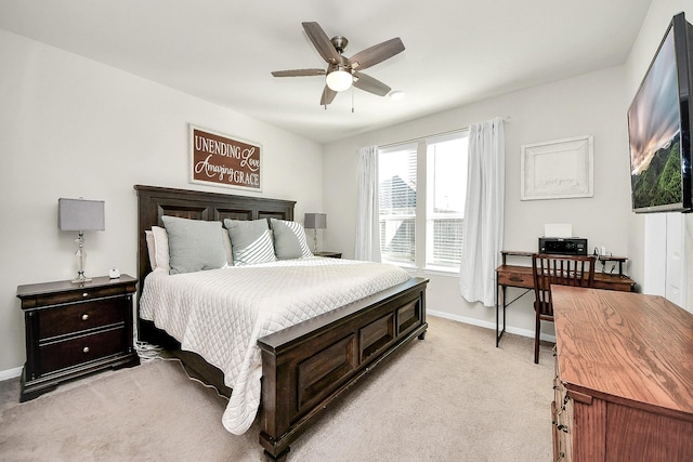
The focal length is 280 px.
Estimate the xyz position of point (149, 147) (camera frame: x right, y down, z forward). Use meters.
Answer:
(-2.07, -0.88, 2.94)

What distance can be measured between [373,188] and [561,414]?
3541mm

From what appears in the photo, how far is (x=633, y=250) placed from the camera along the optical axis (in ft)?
8.04

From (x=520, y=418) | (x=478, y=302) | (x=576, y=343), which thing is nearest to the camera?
(x=576, y=343)

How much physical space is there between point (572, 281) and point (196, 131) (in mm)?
4110

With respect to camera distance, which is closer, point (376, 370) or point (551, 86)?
point (376, 370)

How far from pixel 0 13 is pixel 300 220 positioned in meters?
3.49

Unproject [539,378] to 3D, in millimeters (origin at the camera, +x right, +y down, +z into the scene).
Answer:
(1555, 1184, 2246)

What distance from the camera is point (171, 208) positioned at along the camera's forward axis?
3.03 m

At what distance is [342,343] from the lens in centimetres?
190

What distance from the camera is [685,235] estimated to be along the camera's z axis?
4.80ft

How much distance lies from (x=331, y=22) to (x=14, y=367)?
365cm

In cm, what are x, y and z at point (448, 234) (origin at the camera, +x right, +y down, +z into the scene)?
(140, 4, 381)

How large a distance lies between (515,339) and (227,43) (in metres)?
4.00

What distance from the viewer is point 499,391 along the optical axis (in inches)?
82.0

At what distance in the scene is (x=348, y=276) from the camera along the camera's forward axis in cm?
236

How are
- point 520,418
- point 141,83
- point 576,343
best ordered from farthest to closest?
1. point 141,83
2. point 520,418
3. point 576,343

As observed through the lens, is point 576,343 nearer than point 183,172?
Yes

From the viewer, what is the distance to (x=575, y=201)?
2867mm

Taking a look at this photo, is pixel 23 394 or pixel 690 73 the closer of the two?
pixel 690 73

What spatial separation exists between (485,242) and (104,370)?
12.8 ft

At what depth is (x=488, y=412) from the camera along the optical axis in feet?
6.06

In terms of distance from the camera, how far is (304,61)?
8.43 ft
